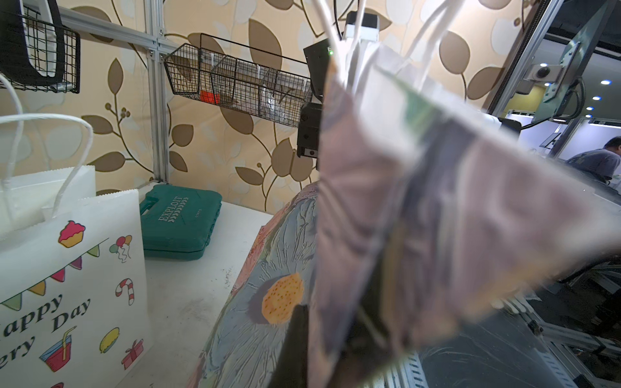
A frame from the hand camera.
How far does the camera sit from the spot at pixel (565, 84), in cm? Around 49.4 cm.
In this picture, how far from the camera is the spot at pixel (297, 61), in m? Around 0.640 m.
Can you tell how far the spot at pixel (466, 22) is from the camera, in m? Around 0.577 m.
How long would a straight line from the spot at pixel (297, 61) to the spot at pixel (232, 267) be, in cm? Around 56.5 cm.
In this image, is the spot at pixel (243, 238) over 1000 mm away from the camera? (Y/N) N.
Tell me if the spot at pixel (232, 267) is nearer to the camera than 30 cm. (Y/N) N.
